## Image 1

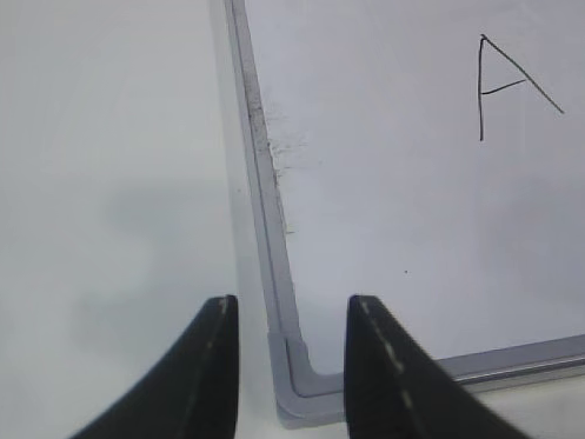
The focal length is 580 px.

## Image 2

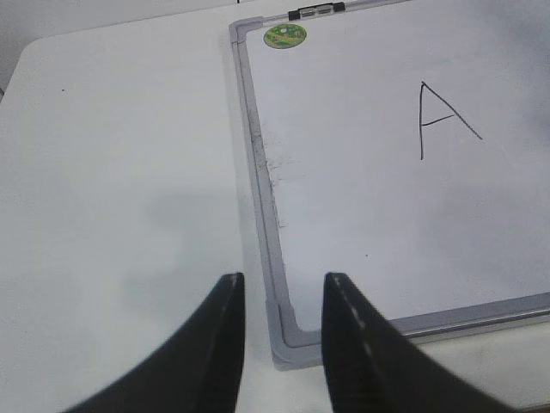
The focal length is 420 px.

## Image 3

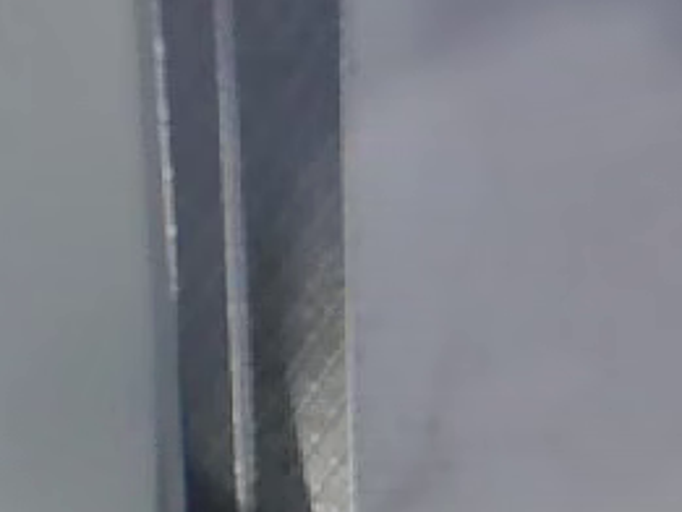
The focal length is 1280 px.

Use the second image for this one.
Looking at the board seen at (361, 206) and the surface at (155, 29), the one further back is the surface at (155, 29).
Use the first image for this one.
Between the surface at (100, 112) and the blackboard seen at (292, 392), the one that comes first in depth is the blackboard seen at (292, 392).
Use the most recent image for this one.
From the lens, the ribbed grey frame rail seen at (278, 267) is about twelve centimetres away.
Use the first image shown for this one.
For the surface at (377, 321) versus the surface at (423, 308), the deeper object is the surface at (423, 308).
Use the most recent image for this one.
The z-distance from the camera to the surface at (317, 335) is twelve centimetres.
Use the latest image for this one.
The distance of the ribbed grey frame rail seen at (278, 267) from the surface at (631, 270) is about three centimetres.
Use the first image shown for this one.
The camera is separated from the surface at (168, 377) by nine centimetres.
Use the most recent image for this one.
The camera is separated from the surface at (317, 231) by twelve centimetres.
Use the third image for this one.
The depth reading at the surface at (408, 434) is thirteen centimetres.
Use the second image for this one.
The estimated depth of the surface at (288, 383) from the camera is twenty-nine centimetres.
